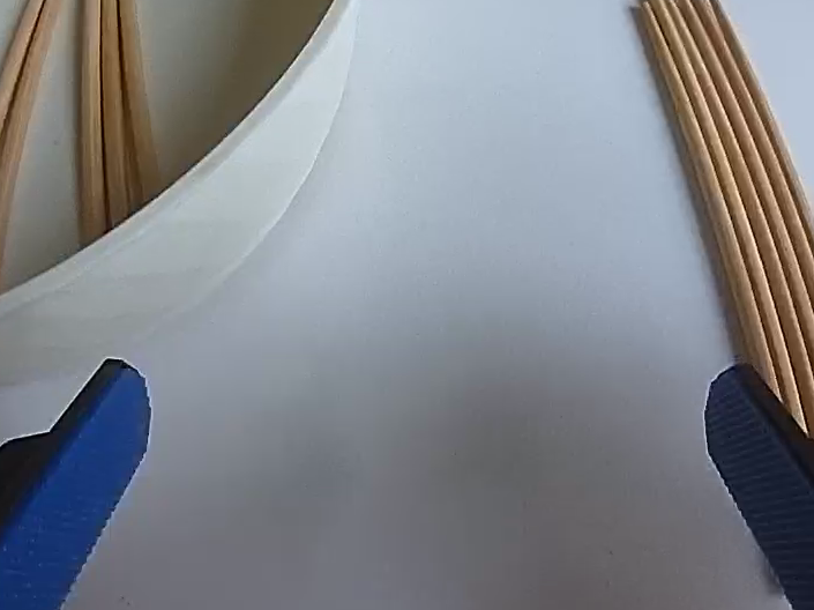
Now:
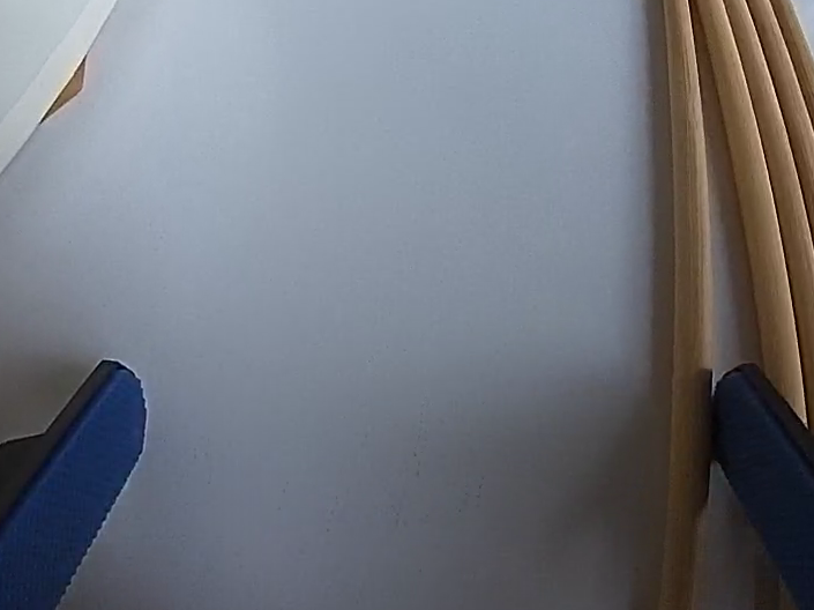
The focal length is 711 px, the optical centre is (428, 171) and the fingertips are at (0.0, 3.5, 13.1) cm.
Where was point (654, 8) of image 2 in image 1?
[651, 78]
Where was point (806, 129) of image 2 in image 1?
[776, 171]
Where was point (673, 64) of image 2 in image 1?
[666, 123]
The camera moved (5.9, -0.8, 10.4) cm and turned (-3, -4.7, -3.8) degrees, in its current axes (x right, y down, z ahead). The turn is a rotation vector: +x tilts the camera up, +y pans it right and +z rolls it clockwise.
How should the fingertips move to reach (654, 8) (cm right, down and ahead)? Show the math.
Match in image 1: (651, 78)
Lens distortion: small
Without the rotation = (651, 78) rotated by (3, 4.7, 3.8) degrees = (726, 54)
Parallax in x = 726 - 654 = 72 px
Pixels from centre = 726 - 428 = 298 px
Depth = (focal length * move right - pixels from centre * move ahead) / parallax = (711 * 5.9 - 298 * 10.4) / 72 = (4194.9 - 3099.2) / 72 = 1095.7 / 72 = 15.2 cm
Right of the camera: about 5.1 cm
Down from the camera: about -3.6 cm
From the fingertips = (right, down, depth) - fingertips = (5.1, -3.6, 15.2) - (0.0, 3.5, 13.1) = (5.1, -7.1, 2.1) cm
Between the fingers? no
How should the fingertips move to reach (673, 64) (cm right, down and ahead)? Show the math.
Match in image 1: (666, 123)
Lens distortion: small
Without the rotation = (666, 123) rotated by (3, 4.7, 3.8) degrees = (738, 102)
Parallax in x = 738 - 673 = 65 px
Pixels from centre = 738 - 428 = 310 px
Depth = (focal length * move right - pixels from centre * move ahead) / parallax = (711 * 5.9 - 310 * 10.4) / 65 = (4194.9 - 3224) / 65 = 970.9 / 65 = 14.9 cm
Right of the camera: about 5.4 cm
Down from the camera: about -2.4 cm
From the fingertips = (right, down, depth) - fingertips = (5.4, -2.4, 14.9) - (0.0, 3.5, 13.1) = (5.4, -5.9, 1.8) cm
Between the fingers? no
